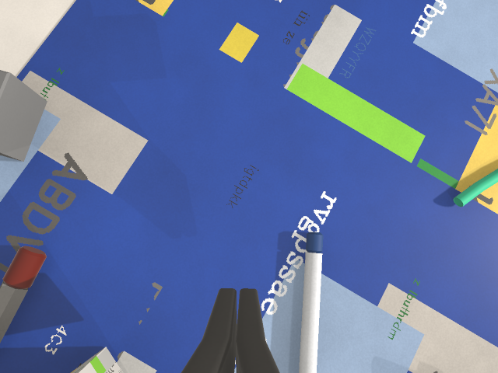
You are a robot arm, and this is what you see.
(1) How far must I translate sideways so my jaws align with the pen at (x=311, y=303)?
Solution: For the pen at (x=311, y=303): 0.029 m to the right.
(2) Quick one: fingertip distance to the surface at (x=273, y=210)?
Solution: 0.054 m from the fingertips.
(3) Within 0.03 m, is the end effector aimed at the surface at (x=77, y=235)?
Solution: no
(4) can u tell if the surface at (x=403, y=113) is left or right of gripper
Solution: Right.
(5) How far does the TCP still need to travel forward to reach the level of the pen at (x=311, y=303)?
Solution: Roughly 0.028 m ahead of the tips.
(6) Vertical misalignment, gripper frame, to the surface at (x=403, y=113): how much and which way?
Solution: The surface at (x=403, y=113) is 0.063 m up.
